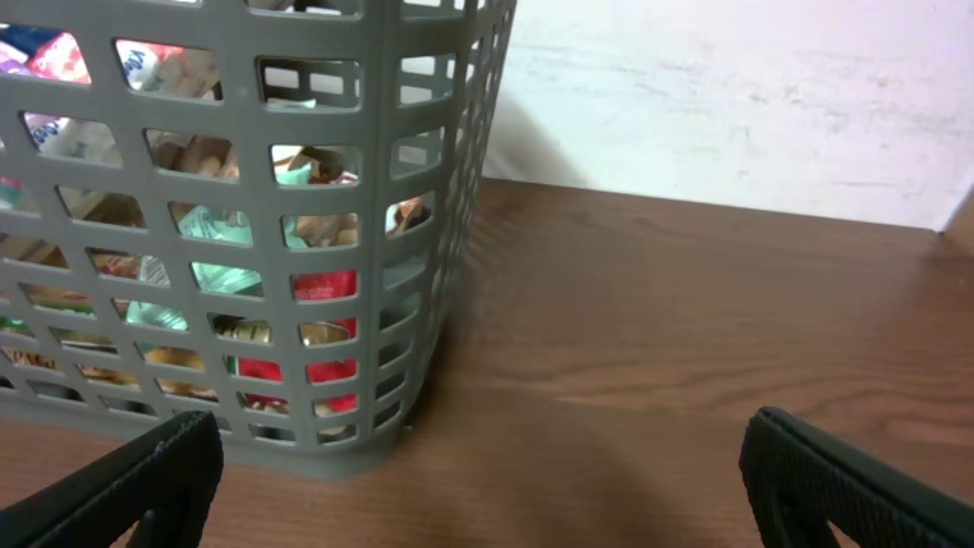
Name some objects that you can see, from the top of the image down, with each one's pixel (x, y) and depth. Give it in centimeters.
- gray plastic basket: [276, 256]; 15.8 cm
- snack wrapper: [125, 267]; 17.8 cm

